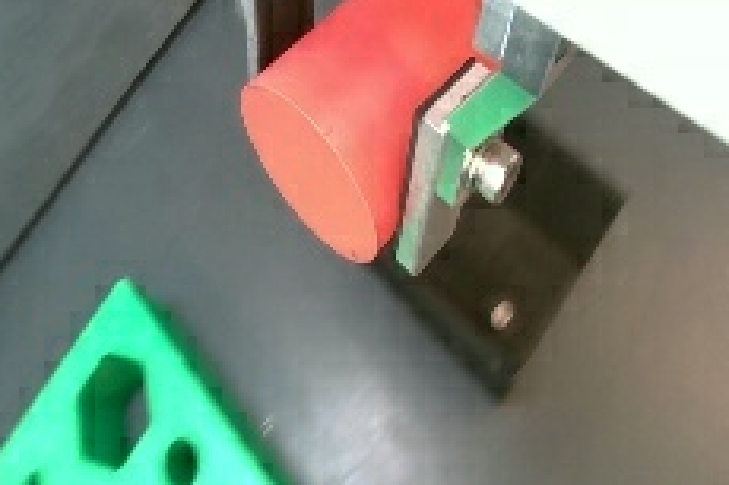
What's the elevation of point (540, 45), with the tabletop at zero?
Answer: 21.9 centimetres
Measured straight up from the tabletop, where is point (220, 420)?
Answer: 4.9 centimetres
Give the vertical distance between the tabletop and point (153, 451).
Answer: 5.0 centimetres
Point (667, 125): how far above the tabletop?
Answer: 0.0 centimetres
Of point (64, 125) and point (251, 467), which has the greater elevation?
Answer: point (251, 467)
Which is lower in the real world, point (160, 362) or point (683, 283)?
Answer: point (683, 283)
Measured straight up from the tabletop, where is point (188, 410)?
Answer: 5.0 centimetres
